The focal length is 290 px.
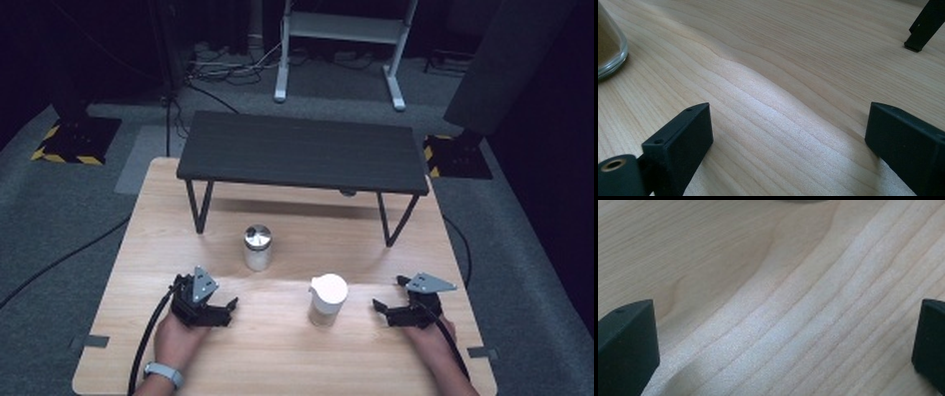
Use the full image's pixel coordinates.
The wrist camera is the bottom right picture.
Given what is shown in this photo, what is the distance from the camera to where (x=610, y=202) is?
17.1 centimetres

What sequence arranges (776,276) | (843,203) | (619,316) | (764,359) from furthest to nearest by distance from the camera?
(843,203), (776,276), (764,359), (619,316)

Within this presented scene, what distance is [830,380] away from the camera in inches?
4.15

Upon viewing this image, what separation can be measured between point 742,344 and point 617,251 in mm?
87

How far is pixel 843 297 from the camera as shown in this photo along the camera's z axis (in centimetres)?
12.4

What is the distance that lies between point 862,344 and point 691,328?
0.068 m

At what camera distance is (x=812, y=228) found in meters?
0.147

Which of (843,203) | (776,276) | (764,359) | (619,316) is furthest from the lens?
(843,203)

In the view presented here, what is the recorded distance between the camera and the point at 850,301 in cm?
12.3

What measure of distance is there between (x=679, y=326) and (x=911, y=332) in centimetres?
9.2

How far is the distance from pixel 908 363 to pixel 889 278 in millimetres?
38

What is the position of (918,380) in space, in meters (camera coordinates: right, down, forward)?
(0.051, 0.029, 0.104)

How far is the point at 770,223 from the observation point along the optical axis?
151 millimetres

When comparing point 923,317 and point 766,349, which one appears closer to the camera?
point 923,317

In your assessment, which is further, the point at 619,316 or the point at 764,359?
the point at 764,359

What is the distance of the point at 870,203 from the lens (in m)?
0.155

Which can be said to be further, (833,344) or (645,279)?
(645,279)

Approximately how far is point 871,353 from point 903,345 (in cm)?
1.3

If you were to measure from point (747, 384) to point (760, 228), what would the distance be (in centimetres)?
8.0

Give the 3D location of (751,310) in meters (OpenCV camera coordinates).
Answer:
(-0.008, 0.005, 0.123)

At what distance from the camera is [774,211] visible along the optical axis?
0.513ft

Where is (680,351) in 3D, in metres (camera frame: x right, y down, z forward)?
(-0.036, 0.021, 0.115)

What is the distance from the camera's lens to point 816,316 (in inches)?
4.73
